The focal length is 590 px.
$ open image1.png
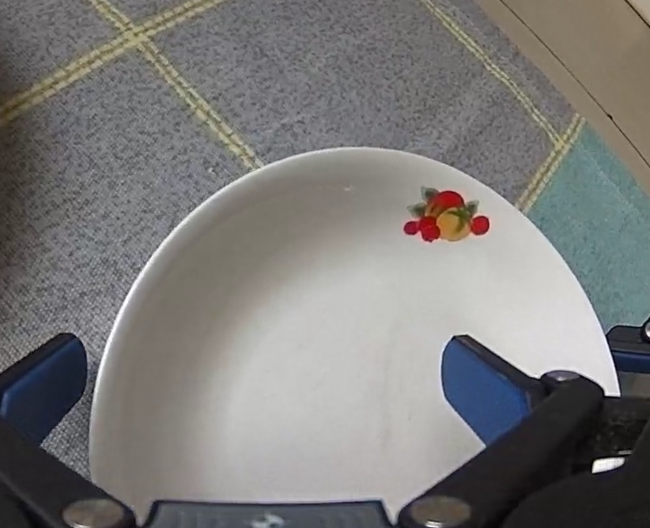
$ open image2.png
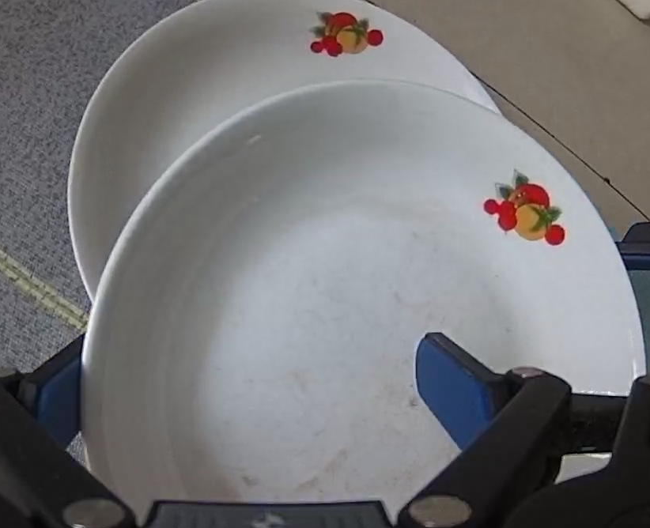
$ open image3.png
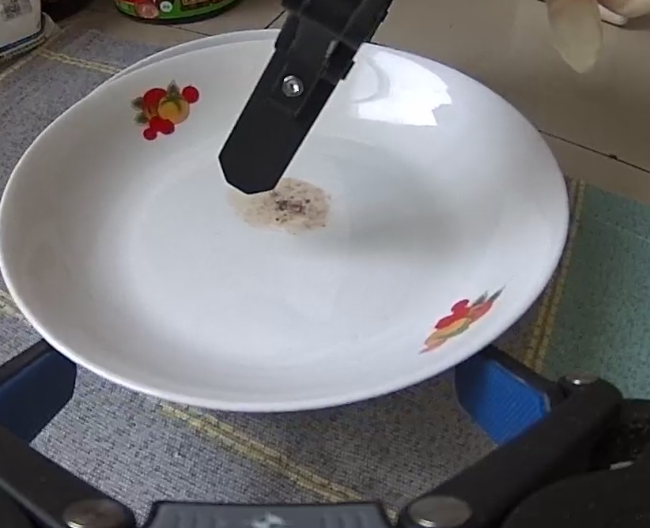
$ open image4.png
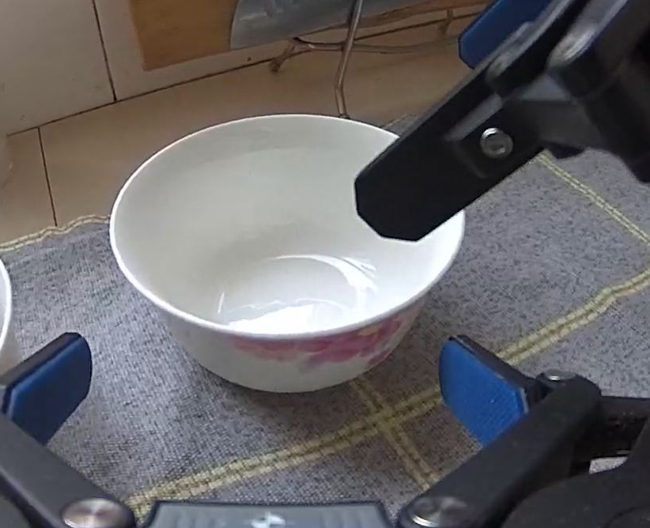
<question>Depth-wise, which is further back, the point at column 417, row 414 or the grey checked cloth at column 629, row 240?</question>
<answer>the grey checked cloth at column 629, row 240</answer>
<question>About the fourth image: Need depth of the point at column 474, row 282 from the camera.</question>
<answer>23.2 cm</answer>
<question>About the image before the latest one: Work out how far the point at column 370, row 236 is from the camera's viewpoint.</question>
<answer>18.1 cm</answer>
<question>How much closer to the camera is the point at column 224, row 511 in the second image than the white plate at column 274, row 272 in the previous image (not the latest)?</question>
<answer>11.0 cm</answer>
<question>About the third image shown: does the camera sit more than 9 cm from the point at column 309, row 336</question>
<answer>yes</answer>
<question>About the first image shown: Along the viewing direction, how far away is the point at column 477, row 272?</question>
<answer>21.1 cm</answer>
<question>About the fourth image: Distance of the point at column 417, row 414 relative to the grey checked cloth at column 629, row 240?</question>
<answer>13.7 cm</answer>
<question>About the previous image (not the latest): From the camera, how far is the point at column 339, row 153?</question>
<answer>20.4 cm</answer>
